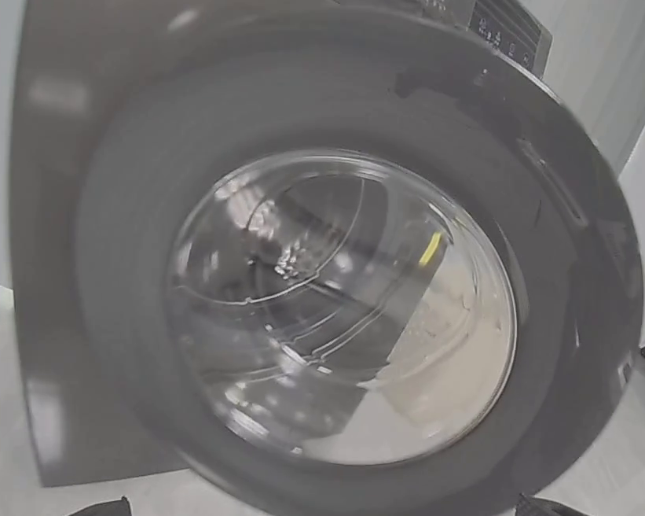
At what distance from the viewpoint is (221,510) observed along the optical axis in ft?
1.95

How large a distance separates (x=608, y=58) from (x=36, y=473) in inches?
91.70

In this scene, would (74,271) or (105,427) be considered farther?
(105,427)

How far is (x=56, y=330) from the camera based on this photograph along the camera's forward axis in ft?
1.23

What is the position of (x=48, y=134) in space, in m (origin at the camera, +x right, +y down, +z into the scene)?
(-0.218, -0.103, 0.285)

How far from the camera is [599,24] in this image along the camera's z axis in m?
1.35

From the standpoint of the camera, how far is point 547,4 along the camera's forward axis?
1169 mm

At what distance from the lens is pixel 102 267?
1.101ft

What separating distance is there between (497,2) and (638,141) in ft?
7.67

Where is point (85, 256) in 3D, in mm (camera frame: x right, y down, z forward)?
(-211, -5, 332)

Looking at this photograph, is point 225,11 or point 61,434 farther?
point 61,434

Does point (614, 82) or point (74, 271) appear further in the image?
point (614, 82)

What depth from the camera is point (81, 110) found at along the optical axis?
29.0cm

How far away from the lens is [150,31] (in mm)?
285

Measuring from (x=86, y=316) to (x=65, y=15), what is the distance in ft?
0.88

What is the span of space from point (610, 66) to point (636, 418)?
1.56 m

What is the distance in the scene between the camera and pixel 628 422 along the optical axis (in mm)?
1385
